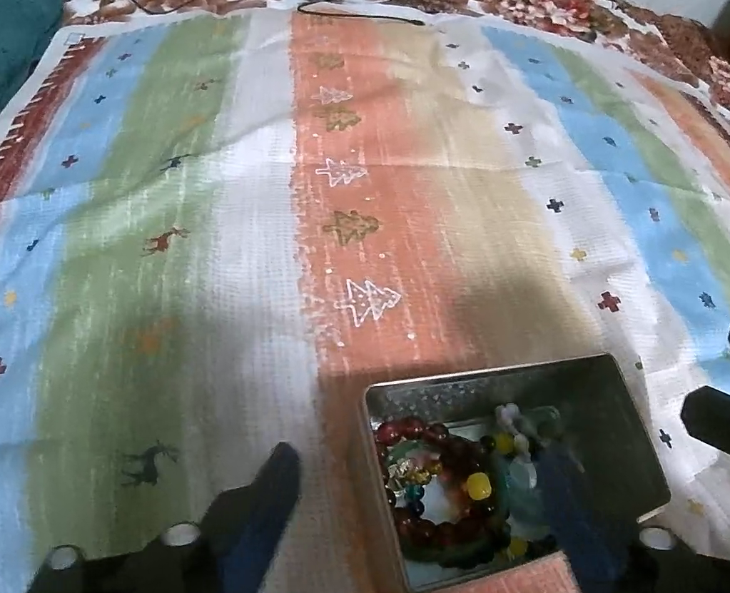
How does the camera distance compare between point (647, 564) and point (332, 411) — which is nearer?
point (647, 564)

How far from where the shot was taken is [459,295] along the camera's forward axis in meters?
0.30

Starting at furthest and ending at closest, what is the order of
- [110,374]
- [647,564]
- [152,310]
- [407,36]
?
[407,36], [152,310], [110,374], [647,564]

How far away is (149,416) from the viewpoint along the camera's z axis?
0.728ft

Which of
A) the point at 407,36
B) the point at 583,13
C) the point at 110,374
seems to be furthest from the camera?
the point at 583,13

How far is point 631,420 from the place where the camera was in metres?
0.19

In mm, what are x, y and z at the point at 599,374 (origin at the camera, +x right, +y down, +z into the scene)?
(129, 42, 215)

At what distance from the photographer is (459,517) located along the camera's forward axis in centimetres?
21.0

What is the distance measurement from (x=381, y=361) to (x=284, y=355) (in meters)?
0.06

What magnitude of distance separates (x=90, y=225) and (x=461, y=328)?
0.969ft

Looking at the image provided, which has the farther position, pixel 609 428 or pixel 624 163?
pixel 624 163

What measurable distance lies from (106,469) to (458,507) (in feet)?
0.65

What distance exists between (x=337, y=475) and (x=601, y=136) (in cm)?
49.4

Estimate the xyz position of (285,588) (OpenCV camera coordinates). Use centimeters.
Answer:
(-4.4, 14.1, 17.9)

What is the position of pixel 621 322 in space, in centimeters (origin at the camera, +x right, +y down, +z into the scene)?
(19.9, 1.7, 30.1)

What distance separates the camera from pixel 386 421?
224 millimetres

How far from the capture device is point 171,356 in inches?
9.72

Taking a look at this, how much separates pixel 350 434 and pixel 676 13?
4.745 feet

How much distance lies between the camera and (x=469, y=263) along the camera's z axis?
32.1 cm

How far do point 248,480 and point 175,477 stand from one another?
0.136 feet

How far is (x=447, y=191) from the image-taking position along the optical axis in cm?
36.6

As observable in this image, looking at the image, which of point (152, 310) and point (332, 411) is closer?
point (332, 411)

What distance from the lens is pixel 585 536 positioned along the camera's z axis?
0.228 ft
